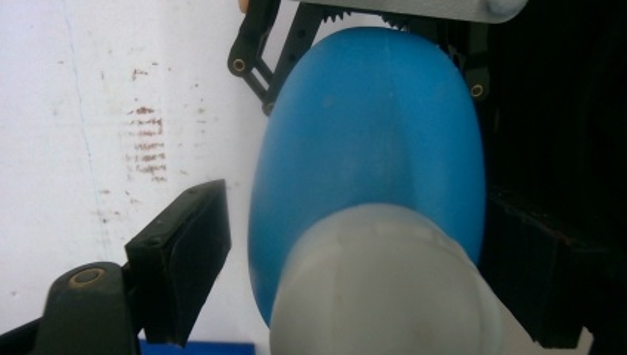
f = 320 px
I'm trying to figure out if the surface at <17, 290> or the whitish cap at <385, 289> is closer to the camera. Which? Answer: whitish cap at <385, 289>
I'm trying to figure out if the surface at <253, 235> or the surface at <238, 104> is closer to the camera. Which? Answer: surface at <253, 235>
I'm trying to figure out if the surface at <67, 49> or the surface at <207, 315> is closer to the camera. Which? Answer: surface at <67, 49>
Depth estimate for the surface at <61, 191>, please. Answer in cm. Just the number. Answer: 33
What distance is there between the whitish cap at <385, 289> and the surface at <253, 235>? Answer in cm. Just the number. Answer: 4
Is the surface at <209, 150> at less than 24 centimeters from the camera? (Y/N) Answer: N
